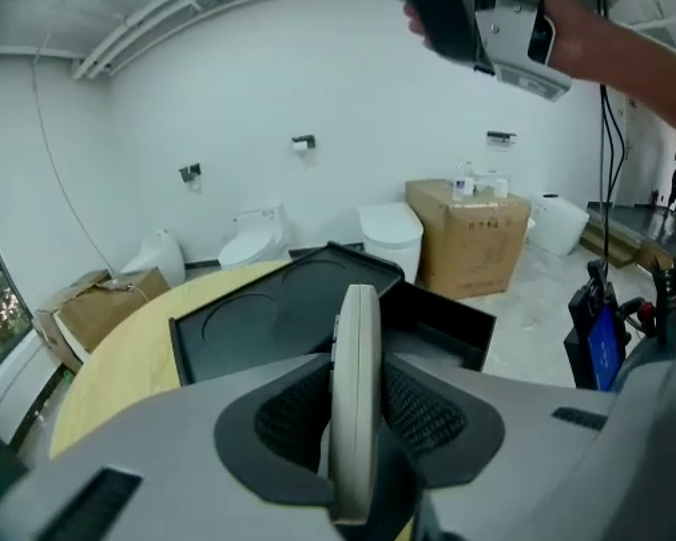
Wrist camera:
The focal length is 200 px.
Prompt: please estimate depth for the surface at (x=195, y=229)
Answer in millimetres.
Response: The camera is 2083 mm from the surface at (x=195, y=229).

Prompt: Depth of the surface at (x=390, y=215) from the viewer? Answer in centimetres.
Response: 144.7 cm from the camera.

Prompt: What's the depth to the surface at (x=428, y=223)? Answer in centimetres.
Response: It's 128.1 cm away.

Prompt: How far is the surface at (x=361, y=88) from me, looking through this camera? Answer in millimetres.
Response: 1385 mm, roughly.

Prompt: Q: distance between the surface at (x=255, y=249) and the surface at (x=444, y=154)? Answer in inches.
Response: Looks like 73.7 in.

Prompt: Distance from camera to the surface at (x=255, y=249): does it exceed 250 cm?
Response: no

